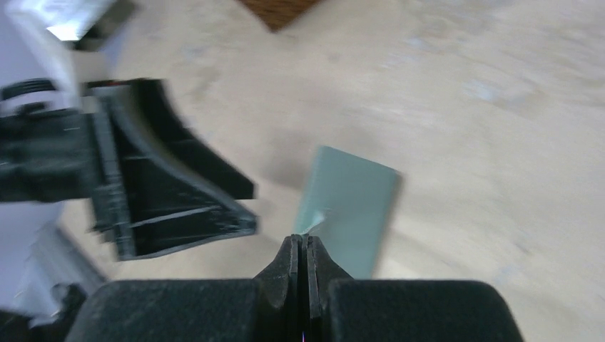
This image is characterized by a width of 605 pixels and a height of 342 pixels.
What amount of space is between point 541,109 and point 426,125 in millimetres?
76

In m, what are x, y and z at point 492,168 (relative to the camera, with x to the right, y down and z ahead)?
(0.132, -0.004, 0.220)

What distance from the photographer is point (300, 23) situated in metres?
0.346

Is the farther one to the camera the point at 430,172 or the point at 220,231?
the point at 430,172

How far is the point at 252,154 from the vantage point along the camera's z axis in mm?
345

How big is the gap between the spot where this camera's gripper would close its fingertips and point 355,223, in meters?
0.101

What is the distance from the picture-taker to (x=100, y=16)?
16.8 centimetres

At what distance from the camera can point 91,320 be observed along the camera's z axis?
0.031 metres

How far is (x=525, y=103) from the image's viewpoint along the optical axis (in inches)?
8.52

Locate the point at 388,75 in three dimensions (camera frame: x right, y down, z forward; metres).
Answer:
(0.072, -0.088, 0.277)

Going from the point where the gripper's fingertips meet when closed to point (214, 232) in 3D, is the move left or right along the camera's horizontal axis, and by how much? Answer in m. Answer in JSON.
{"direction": "left", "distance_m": 0.059}

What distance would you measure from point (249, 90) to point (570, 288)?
0.338 meters

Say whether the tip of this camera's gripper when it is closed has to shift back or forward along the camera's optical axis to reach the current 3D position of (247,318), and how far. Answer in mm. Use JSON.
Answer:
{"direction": "back", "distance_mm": 106}

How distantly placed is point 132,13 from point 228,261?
9.54 inches

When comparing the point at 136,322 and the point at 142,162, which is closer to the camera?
the point at 136,322

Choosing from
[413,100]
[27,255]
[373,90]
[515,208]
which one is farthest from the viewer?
[27,255]

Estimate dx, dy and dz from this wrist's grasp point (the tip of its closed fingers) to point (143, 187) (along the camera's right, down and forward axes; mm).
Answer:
(-93, -28, 31)

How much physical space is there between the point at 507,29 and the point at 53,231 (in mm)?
748

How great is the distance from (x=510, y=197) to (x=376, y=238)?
9.8cm

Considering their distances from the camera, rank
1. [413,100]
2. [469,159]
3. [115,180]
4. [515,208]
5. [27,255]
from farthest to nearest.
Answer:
1. [27,255]
2. [413,100]
3. [469,159]
4. [515,208]
5. [115,180]

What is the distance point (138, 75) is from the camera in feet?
1.705

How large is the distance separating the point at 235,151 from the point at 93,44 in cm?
19.3

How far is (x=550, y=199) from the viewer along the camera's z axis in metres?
0.199

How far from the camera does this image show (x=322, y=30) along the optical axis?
0.326m

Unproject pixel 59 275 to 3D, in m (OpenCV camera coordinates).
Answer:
(-0.423, 0.172, 0.521)

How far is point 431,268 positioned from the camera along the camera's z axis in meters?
0.228

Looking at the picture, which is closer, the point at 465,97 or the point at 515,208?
the point at 515,208
